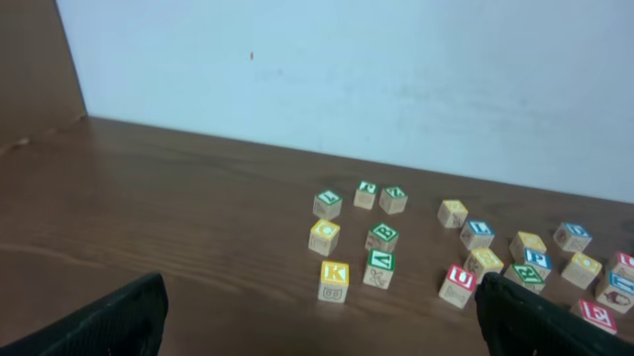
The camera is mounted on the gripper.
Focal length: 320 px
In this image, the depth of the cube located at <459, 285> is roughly 36 centimetres.
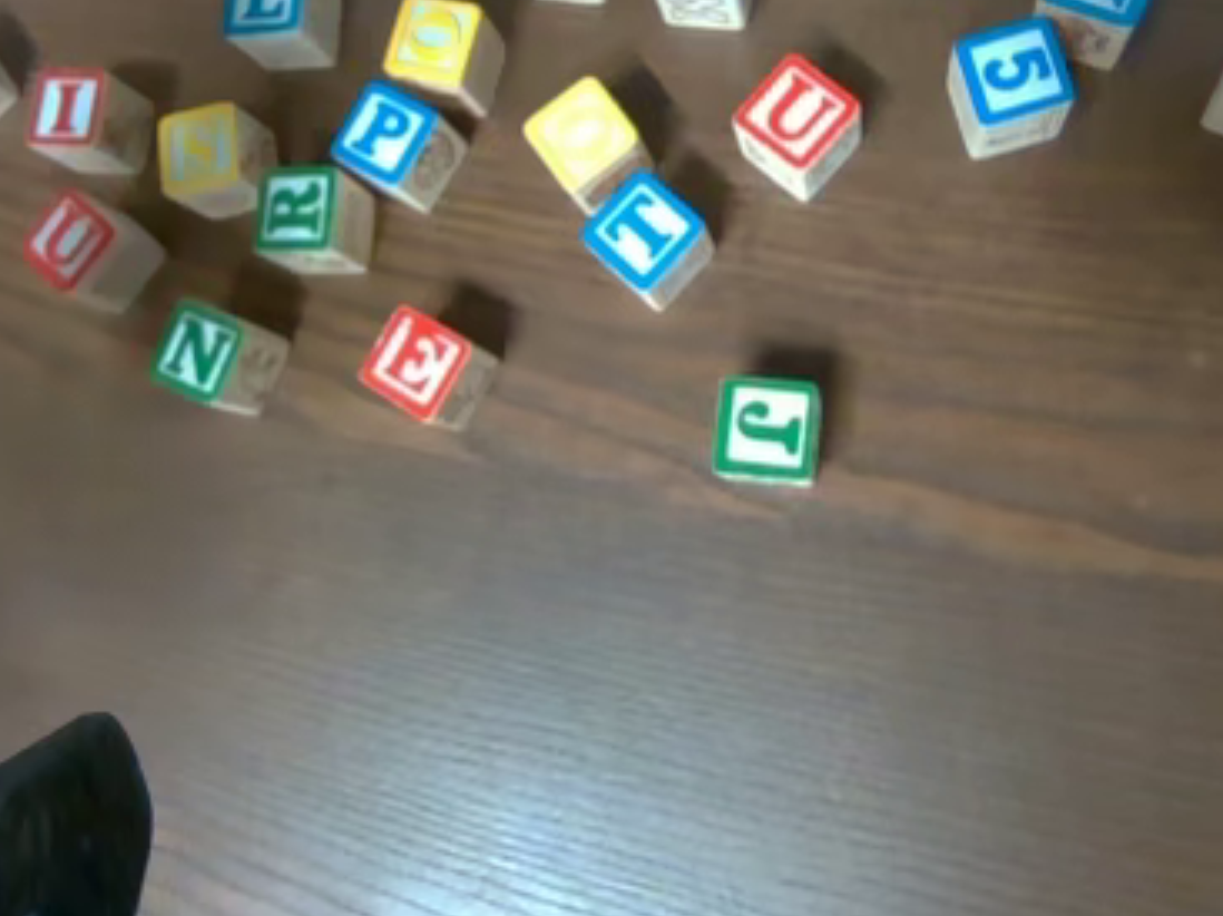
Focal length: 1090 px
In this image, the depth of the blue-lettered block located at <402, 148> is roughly 37 centimetres.
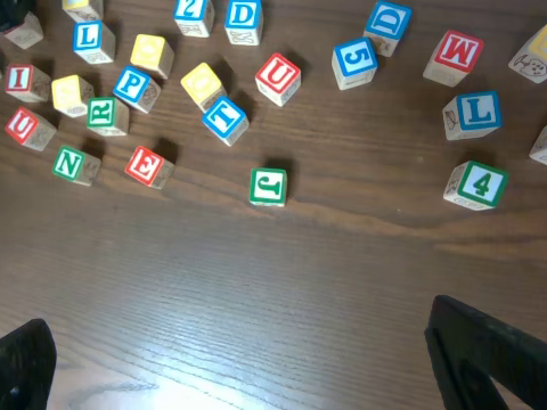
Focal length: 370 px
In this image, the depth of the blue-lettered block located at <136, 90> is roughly 35 centimetres.
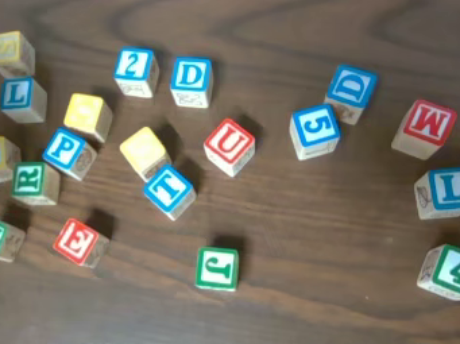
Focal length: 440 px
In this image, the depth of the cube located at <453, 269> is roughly 30 centimetres.
